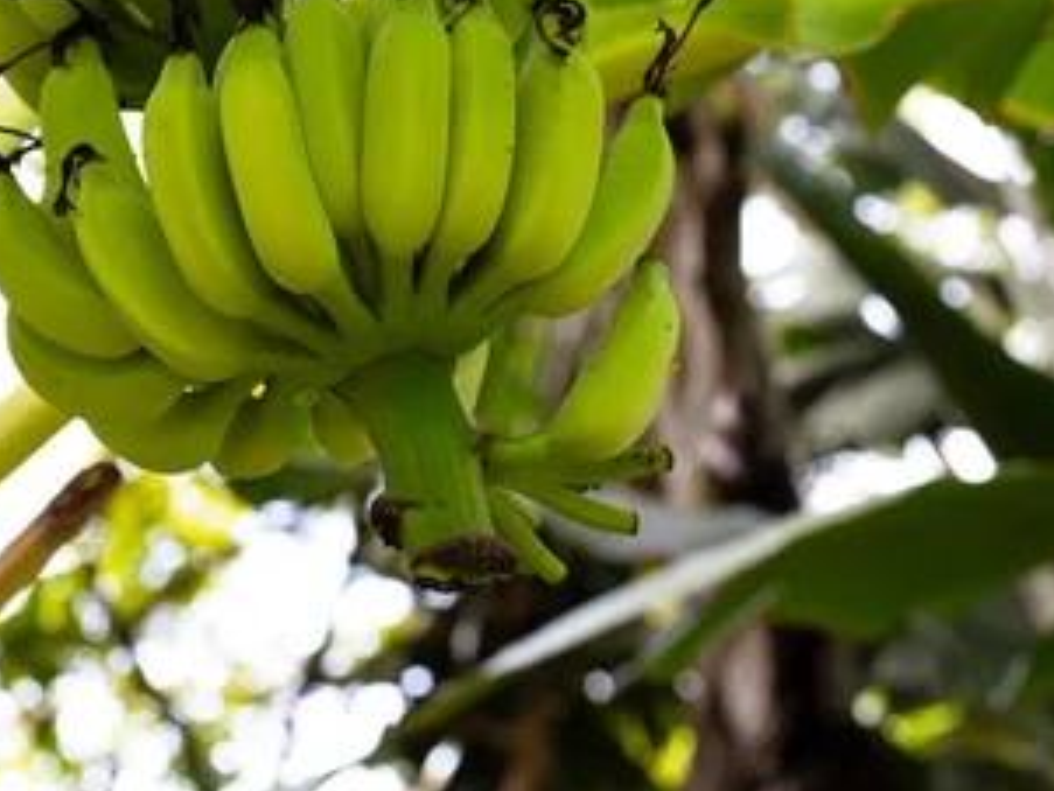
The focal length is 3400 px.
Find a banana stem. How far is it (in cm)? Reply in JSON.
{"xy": [428, 470], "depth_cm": 127.1}
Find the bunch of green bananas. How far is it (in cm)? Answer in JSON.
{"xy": [337, 176], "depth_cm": 135.6}
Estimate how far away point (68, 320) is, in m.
1.38
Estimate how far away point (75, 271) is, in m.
1.39
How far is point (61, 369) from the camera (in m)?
1.40
